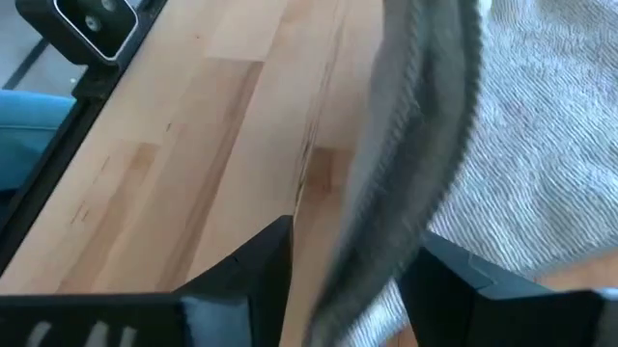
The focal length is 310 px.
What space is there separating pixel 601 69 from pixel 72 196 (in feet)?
0.98

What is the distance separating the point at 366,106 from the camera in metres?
0.18

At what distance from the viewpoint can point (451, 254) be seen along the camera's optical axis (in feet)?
0.24

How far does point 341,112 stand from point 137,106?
0.13 metres

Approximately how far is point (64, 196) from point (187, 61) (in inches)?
4.31

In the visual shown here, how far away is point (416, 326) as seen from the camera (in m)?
0.08

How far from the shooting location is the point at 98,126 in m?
0.19

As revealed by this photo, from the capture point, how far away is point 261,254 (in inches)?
2.92

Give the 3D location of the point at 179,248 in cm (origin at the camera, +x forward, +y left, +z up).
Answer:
(15.1, 6.5, -3.6)

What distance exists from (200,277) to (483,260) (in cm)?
6.2

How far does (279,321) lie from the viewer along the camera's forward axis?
3.26 inches

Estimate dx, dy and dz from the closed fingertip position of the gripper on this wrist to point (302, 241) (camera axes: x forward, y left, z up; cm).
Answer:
(3.7, 1.5, -1.3)

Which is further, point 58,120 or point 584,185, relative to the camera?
point 58,120

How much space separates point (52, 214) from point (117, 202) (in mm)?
36

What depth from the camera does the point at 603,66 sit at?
17.3cm

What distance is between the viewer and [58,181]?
177mm

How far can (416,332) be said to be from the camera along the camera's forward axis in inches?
3.33

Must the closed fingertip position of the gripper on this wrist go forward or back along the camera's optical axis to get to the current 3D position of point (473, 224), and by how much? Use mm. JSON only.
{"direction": "forward", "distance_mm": 33}

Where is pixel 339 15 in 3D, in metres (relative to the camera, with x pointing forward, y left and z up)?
(0.214, -0.018, 0.109)

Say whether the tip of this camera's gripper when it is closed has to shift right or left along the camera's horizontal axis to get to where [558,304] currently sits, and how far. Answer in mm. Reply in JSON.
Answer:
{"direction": "right", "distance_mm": 22}

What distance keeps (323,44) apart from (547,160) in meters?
0.14

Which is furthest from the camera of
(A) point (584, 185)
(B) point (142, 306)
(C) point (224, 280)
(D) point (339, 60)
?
(D) point (339, 60)

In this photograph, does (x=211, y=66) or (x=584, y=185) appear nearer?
(x=584, y=185)

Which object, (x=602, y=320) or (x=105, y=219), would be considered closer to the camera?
(x=602, y=320)

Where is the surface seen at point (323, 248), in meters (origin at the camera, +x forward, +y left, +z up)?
(0.144, -0.005, -0.034)

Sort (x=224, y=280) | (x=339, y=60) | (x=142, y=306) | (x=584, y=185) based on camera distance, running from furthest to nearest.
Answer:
(x=339, y=60)
(x=584, y=185)
(x=224, y=280)
(x=142, y=306)

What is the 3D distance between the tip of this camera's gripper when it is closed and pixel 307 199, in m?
0.05
